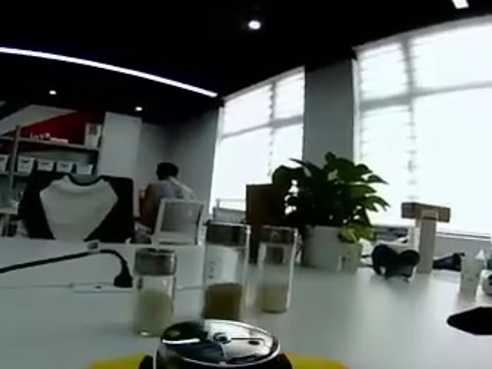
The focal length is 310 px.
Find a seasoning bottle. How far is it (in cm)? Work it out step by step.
Position in the image: (153, 264)
Edges: (136, 291), (173, 292)
Size in the image = √((173 − 136)² + (292 − 291)²) = 37 px
Real size ≈ 3.8 cm
Depth = focal length × real size ÷ size in the image = 310 × 3.8 ÷ 37 = 31.8 cm
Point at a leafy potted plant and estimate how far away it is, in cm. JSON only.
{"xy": [330, 198], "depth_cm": 89.3}
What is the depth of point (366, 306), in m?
0.48
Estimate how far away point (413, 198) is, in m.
2.08
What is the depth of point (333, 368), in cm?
8.9
